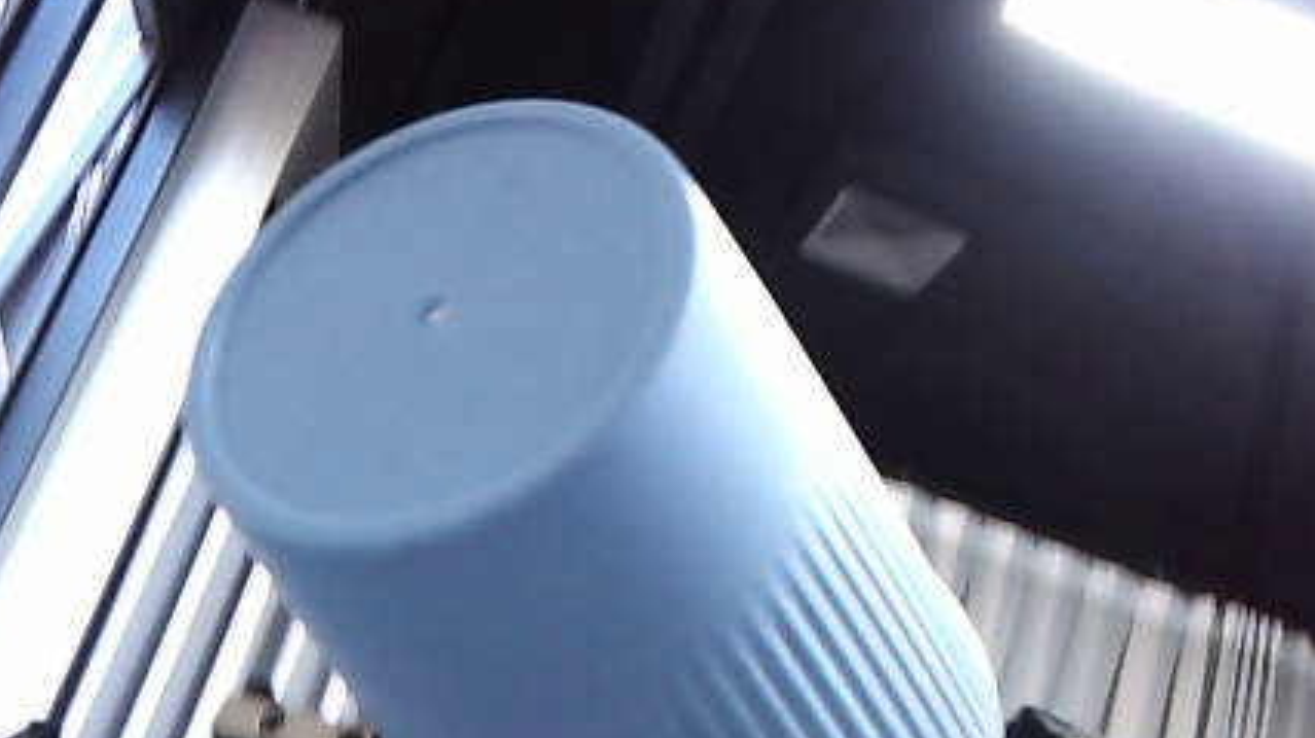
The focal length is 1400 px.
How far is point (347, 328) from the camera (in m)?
0.186
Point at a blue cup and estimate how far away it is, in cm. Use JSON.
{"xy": [517, 427], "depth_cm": 16.4}
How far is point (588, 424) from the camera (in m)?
0.161
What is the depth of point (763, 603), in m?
0.174
